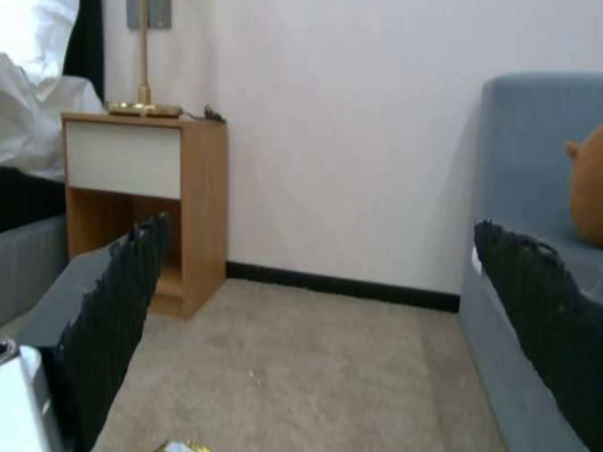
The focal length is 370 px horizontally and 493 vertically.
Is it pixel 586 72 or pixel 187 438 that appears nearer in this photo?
pixel 187 438

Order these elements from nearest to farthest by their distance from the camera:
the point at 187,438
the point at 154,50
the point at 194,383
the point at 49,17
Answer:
the point at 187,438 < the point at 194,383 < the point at 49,17 < the point at 154,50

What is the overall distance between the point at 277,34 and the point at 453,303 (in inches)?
35.73

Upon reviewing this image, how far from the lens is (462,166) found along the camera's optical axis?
1.190m

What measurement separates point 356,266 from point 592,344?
122.7 centimetres

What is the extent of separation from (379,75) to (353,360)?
2.245ft

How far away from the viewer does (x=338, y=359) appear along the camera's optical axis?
97.0cm

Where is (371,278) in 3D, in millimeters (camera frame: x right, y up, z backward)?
(243, -137, -1290)

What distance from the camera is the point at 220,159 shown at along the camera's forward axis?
124.5 centimetres

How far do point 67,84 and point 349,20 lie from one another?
3.115 feet

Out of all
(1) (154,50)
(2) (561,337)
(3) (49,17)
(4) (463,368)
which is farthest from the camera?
(1) (154,50)

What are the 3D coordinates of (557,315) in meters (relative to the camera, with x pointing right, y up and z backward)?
(0.060, -0.016, -0.087)

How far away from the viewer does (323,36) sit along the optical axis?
47.97 inches

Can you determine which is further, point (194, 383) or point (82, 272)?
point (194, 383)

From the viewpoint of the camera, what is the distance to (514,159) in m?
1.009

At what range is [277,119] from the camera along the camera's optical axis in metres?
1.280

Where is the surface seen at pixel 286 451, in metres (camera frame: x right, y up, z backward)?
(-0.031, -0.322, -0.693)

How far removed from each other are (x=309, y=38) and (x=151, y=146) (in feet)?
1.910

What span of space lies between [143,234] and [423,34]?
4.004ft

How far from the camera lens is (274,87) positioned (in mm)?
1269

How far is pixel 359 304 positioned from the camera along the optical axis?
125.8 cm

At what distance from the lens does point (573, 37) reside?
107.8 cm

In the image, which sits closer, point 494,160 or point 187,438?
point 187,438
